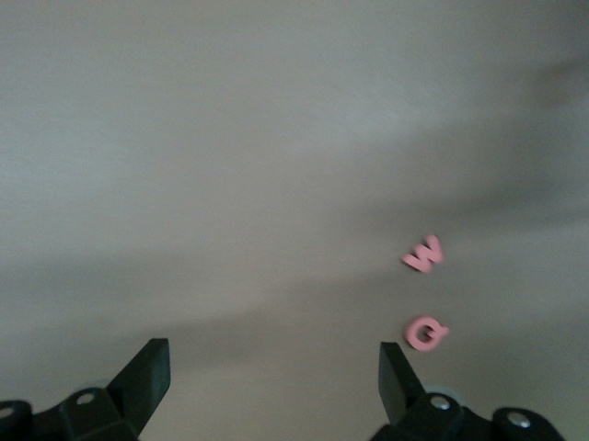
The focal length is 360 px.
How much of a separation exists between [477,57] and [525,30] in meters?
0.05

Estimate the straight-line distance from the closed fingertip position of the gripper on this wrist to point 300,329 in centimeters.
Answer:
16.4

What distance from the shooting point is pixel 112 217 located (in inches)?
11.55

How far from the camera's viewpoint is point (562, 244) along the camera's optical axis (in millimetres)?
347

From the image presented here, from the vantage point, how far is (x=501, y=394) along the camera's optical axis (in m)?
0.36

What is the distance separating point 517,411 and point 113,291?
297 mm

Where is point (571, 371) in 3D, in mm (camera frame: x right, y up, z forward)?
(282, -152, 365)

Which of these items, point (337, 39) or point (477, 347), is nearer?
point (337, 39)

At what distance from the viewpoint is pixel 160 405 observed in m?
0.32

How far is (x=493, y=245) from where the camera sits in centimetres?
33.8

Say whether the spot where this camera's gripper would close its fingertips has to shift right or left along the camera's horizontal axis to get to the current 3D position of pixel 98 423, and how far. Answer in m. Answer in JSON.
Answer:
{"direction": "left", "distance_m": 0.041}

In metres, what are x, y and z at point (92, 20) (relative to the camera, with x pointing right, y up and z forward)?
(-0.159, 0.158, 0.274)

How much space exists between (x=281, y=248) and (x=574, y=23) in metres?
0.33

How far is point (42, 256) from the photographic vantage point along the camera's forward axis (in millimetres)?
290

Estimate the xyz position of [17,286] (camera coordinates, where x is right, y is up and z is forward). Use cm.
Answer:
(-23.0, -5.1, 29.1)

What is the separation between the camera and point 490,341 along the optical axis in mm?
350

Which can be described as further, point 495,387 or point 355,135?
point 495,387

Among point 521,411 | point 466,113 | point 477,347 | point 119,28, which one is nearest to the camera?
point 521,411

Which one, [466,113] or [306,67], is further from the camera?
[466,113]

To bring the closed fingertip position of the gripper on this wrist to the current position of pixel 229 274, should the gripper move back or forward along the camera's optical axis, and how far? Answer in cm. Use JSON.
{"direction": "forward", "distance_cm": 14.7}

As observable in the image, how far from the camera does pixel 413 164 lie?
0.32 meters

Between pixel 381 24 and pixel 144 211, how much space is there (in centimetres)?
25.5

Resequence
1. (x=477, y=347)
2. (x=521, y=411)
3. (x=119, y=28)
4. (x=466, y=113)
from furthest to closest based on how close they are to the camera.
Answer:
1. (x=477, y=347)
2. (x=466, y=113)
3. (x=119, y=28)
4. (x=521, y=411)

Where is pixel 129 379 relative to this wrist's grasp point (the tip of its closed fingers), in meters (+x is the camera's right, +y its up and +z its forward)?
(-0.045, 0.011, -0.048)

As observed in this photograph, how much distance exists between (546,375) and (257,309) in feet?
1.00

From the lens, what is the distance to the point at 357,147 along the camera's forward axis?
1.021ft

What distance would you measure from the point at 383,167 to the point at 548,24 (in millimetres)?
198
